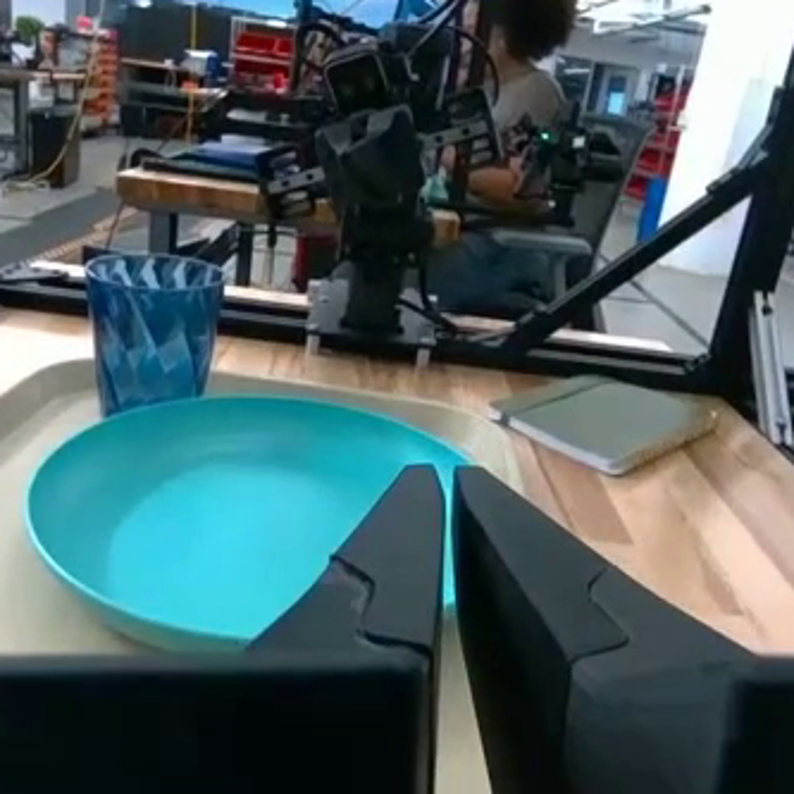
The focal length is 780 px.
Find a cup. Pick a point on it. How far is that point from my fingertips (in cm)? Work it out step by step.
Where the fingertips would meet: pixel (465, 506), depth ≈ 11.0 cm
Cup: pixel (153, 292), depth ≈ 47.5 cm
Ahead = object depth - fingertip depth = 47.5 - 11.0 = 36.5 cm
Right of the fingertips ≈ -15.8 cm
Down from the fingertips ≈ -6.8 cm
Total distance = √(ahead² + right² + down²) = √(36.5² + (-15.8)² + (-6.8)²) = 40.4 cm
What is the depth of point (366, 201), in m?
0.622
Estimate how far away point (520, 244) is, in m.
1.739
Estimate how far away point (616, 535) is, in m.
0.496
